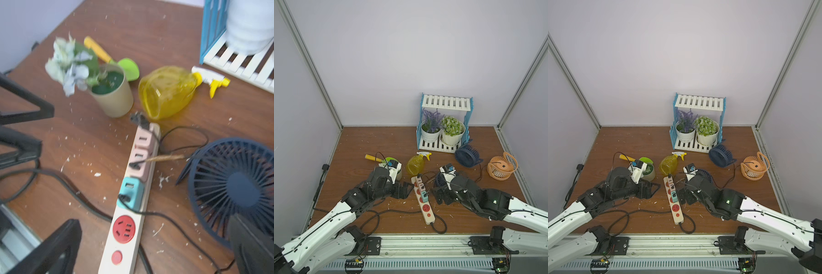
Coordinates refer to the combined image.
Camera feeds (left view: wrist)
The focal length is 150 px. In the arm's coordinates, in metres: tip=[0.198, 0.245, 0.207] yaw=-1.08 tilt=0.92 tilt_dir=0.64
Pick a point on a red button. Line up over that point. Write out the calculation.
Red button: pixel (116, 257)
Spot straight below the gripper: (171, 219)
Offset right in the image ≈ -0.079 m
Offset up in the image ≈ -0.048 m
Image right, in the arm's axes = (cos(yaw), sin(yaw)) = (cos(-1.08), sin(-1.08)) = (0.471, -0.882)
Image up, in the arm's axes = (-sin(yaw), cos(yaw)) = (0.882, 0.471)
Move = offset right × image right + offset up × image up = -0.079 × (0.471, -0.882) + (-0.048) × (0.882, 0.471) = (-0.080, 0.047) m
Target = tip + move = (0.198, 0.245) + (-0.080, 0.047) = (0.118, 0.292) m
Distance to move = √((-0.080)² + 0.047²) = 0.093 m
Lined up before the move (within 0.02 m)? 0.093 ≥ 0.02, so no
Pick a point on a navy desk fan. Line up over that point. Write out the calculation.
Navy desk fan: pixel (243, 189)
Spot straight below the gripper: (171, 219)
Offset right in the image ≈ 0.092 m
Offset up in the image ≈ 0.032 m
Image right, in the arm's axes = (cos(yaw), sin(yaw)) = (cos(-1.08), sin(-1.08)) = (0.471, -0.882)
Image up, in the arm's axes = (-sin(yaw), cos(yaw)) = (0.882, 0.471)
Move = offset right × image right + offset up × image up = 0.092 × (0.471, -0.882) + 0.032 × (0.882, 0.471) = (0.072, -0.066) m
Target = tip + move = (0.198, 0.245) + (0.072, -0.066) = (0.270, 0.179) m
Distance to move = √(0.072² + (-0.066)²) = 0.098 m
Lined up before the move (within 0.02 m)? 0.098 ≥ 0.02, so no
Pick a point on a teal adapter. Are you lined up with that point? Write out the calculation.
Teal adapter: pixel (131, 192)
Spot straight below the gripper: (171, 219)
Offset right in the image ≈ -0.047 m
Offset up in the image ≈ 0.032 m
Image right, in the arm's axes = (cos(yaw), sin(yaw)) = (cos(-1.08), sin(-1.08)) = (0.471, -0.882)
Image up, in the arm's axes = (-sin(yaw), cos(yaw)) = (0.882, 0.471)
Move = offset right × image right + offset up × image up = -0.047 × (0.471, -0.882) + 0.032 × (0.882, 0.471) = (0.006, 0.057) m
Target = tip + move = (0.198, 0.245) + (0.006, 0.057) = (0.204, 0.302) m
Distance to move = √(0.006² + 0.057²) = 0.057 m
Lined up (within 0.02 m)? 0.057 ≥ 0.02, so no
